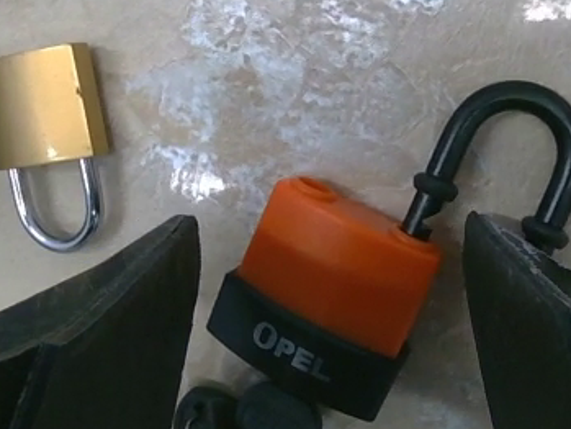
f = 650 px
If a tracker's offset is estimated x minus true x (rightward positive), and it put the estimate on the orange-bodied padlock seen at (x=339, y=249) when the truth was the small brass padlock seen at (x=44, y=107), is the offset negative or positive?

positive

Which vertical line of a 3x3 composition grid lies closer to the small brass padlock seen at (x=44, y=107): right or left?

left

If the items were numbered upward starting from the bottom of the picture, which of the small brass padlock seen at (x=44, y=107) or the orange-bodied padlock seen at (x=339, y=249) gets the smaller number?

the orange-bodied padlock

